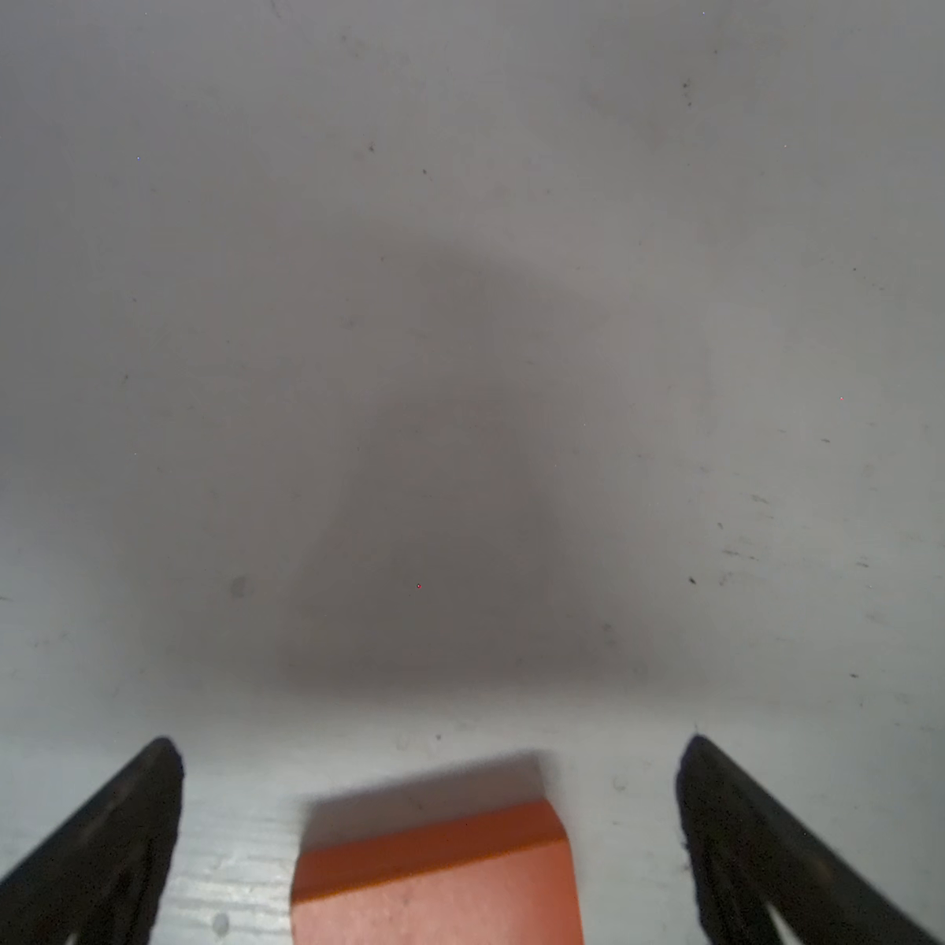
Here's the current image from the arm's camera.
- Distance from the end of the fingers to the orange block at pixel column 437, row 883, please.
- About 3.6 cm straight-line.
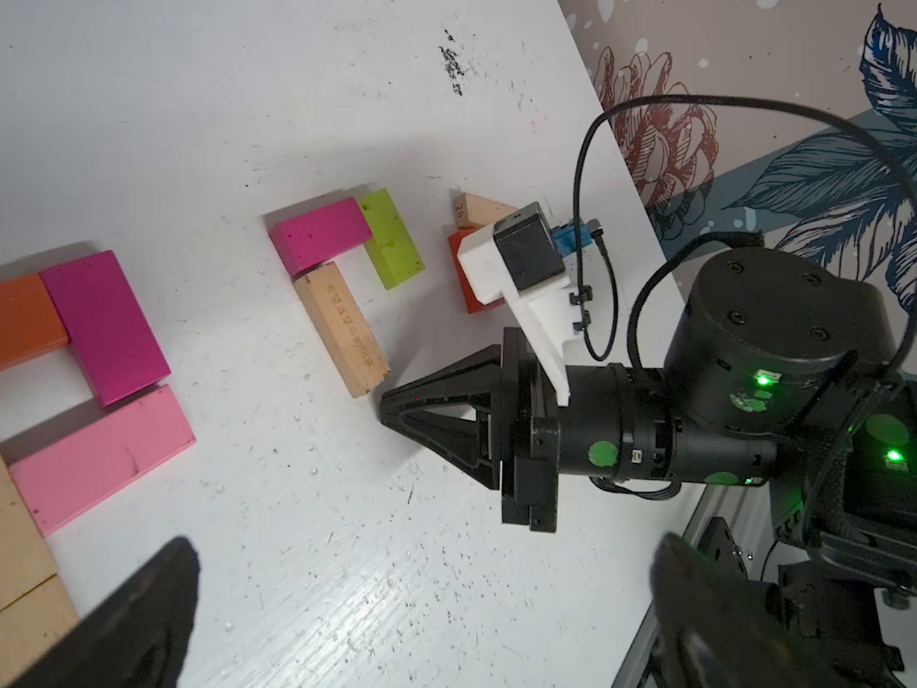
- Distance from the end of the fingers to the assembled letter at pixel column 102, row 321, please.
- About 18.1 cm straight-line.
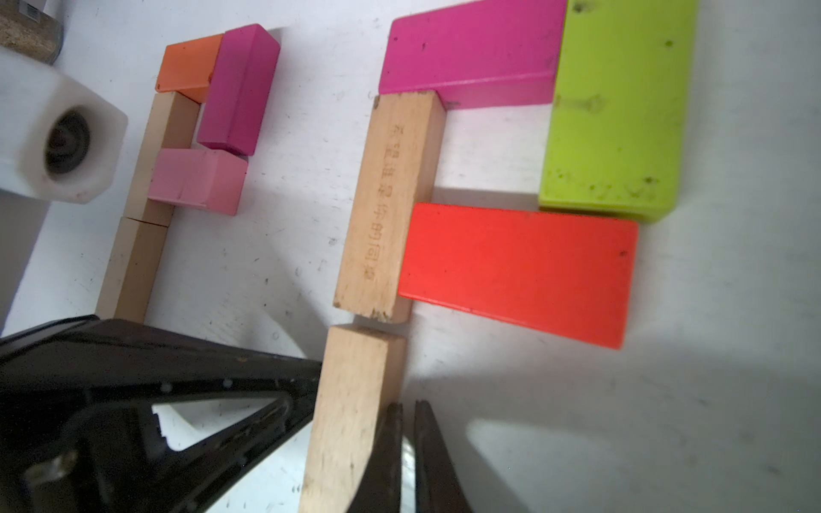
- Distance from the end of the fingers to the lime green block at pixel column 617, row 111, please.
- About 10.3 cm straight-line.
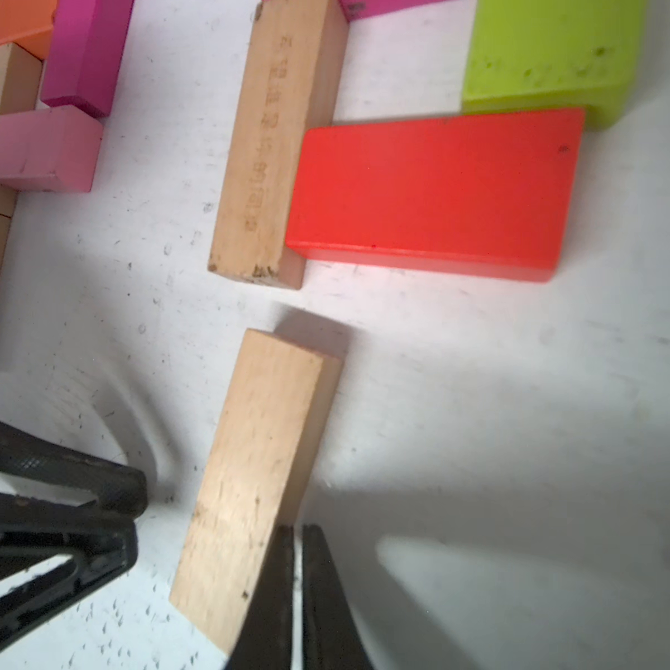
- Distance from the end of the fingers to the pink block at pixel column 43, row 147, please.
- About 17.1 cm straight-line.
